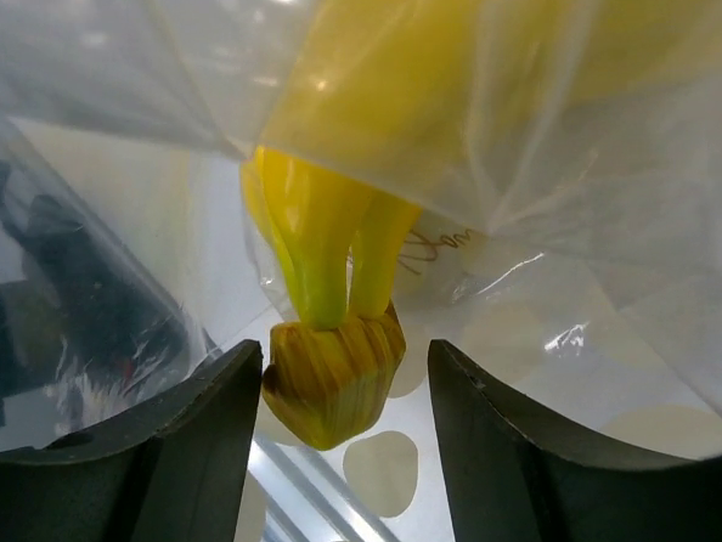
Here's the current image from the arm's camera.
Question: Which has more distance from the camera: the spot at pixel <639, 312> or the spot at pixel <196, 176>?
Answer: the spot at pixel <196, 176>

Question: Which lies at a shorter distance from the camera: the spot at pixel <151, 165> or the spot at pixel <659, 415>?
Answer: the spot at pixel <659, 415>

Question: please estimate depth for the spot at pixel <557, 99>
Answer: 15.0 cm

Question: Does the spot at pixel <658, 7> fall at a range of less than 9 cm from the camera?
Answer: no

